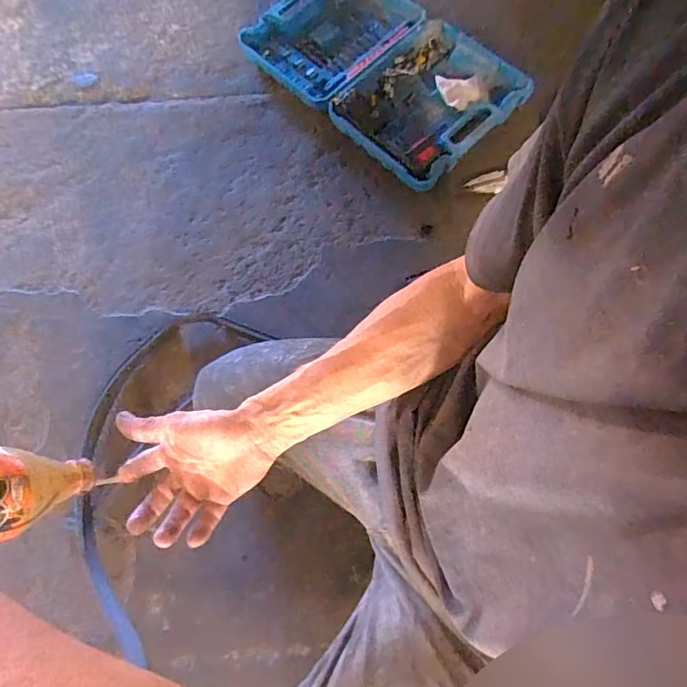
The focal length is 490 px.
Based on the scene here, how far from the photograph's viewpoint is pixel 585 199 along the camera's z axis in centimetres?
24.2

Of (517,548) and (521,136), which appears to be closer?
(517,548)

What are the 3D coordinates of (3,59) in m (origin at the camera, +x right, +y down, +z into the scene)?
(-0.663, -0.552, 0.956)

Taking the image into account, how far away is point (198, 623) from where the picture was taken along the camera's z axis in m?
0.645

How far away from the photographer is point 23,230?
0.848m

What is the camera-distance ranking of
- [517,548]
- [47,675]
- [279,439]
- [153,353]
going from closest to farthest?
[47,675] → [517,548] → [279,439] → [153,353]

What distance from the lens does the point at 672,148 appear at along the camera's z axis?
0.201m

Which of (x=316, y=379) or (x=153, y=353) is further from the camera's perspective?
(x=153, y=353)

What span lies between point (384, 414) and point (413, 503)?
0.093 meters

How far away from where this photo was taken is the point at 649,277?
21.2cm

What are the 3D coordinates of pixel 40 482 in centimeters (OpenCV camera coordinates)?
(-21.6, 10.0, 33.9)

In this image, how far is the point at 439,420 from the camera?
1.375 feet

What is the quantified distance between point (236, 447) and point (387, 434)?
0.141 meters

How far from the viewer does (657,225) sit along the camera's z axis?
0.684 ft

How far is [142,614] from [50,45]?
104.0 cm

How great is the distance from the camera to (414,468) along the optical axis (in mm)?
419

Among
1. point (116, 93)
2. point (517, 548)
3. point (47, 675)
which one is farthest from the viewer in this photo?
point (116, 93)

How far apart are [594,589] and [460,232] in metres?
0.624

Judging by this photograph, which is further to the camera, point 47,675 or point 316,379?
point 316,379

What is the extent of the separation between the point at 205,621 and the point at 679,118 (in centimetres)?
72.0

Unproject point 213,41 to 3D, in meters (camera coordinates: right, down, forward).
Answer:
(-0.248, -0.574, 0.949)

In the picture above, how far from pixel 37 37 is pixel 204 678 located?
3.824 feet

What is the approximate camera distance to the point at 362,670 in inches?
16.57
